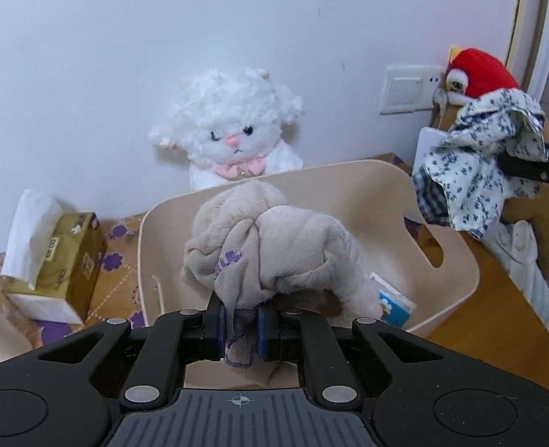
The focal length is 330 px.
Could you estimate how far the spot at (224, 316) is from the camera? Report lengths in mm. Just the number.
105
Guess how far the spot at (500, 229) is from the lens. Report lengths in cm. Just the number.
50.3
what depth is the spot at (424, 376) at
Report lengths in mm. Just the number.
65
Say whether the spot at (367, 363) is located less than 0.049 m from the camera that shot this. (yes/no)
no
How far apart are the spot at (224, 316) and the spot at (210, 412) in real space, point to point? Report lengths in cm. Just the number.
5.0
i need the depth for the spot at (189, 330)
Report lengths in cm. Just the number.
9.8
